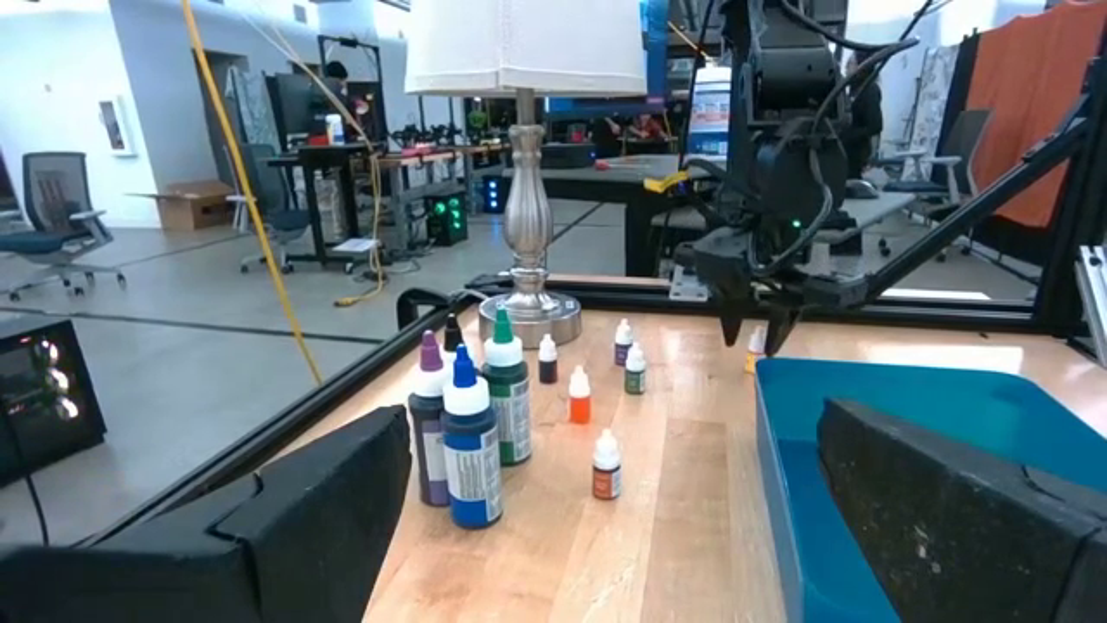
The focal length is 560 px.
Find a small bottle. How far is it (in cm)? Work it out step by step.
Location: (606, 457)
Edges: (607, 430), (607, 499)
Size in the image = 499 - 430 = 69 px
Actual size: about 4.7 cm
Distance from the camera = focal length * actual size / size in the image = 560 * 4.7 / 69 = 38.1 cm
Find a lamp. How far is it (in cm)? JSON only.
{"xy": [493, 49], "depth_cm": 47.0}
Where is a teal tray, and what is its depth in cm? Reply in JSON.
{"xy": [986, 407], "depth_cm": 39.0}
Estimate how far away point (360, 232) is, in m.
3.906
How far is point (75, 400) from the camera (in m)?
1.931
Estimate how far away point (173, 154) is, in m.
5.064
